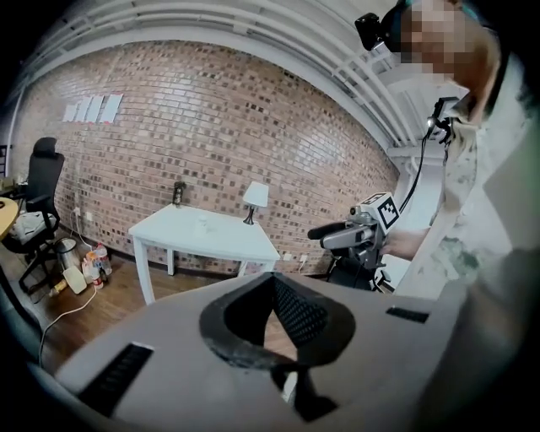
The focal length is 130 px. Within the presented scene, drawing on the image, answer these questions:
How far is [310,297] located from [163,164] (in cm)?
133.8

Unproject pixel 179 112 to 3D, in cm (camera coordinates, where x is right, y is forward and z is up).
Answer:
(-78.8, 78.2, 87.8)

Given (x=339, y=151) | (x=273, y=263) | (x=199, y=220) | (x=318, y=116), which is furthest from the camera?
(x=339, y=151)

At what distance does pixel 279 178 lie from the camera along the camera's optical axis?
1253 mm

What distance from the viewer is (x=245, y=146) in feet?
3.483

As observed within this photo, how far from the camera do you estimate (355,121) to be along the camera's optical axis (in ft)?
4.413

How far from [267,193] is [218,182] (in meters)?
0.453

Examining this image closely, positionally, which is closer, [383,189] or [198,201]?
[198,201]

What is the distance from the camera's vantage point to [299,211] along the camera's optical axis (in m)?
1.442

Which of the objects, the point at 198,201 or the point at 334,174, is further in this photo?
the point at 334,174

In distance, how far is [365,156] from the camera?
1.569m

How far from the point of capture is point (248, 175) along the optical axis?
114.8 centimetres

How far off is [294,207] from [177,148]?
4.216 ft

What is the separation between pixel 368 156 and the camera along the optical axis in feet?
5.197

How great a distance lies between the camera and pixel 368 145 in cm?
153.1

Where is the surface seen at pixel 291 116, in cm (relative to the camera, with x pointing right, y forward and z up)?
(21.3, 109.3, 99.4)

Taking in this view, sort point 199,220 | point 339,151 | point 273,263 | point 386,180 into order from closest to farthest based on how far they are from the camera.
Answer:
point 199,220 → point 273,263 → point 339,151 → point 386,180

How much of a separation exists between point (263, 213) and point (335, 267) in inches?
46.61

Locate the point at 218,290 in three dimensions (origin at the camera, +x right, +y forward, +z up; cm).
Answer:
(-3.6, 7.6, -5.3)

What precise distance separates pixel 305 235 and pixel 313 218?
0.250m

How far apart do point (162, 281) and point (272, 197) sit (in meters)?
1.440

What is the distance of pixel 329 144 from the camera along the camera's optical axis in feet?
4.327
